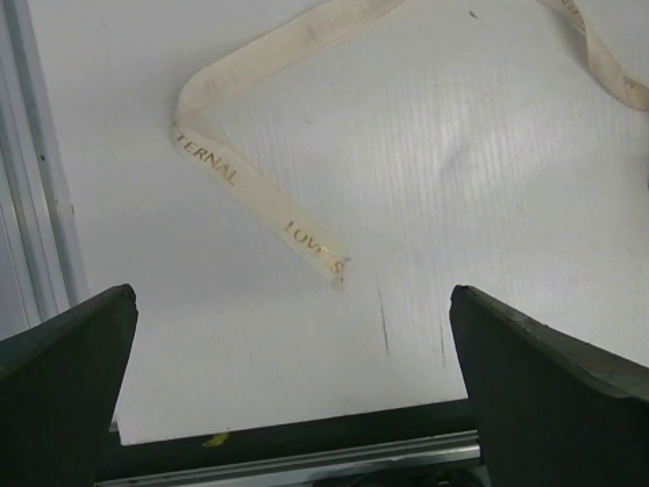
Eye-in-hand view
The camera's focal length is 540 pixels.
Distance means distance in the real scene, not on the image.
The segment joining the spot at x=189, y=320 and the spot at x=261, y=309 has a length of 5.2 centimetres.
In the real scene, the spot at x=63, y=416 and the spot at x=544, y=421 are separated by 9.0 centimetres, point to point.
The distance between the lens and the spot at x=544, y=421 is 9.8 centimetres.
Straight-line distance, the spot at x=291, y=441 to the spot at x=121, y=19: 32.2 centimetres.
Behind the spot at x=63, y=416, at a greater camera distance, sits the spot at x=261, y=309, by 28.5 centimetres.
The spot at x=189, y=320 lies at roughly 39.0 centimetres from the camera.
Along the camera's viewing axis, the spot at x=291, y=441 is 42.0 centimetres out.
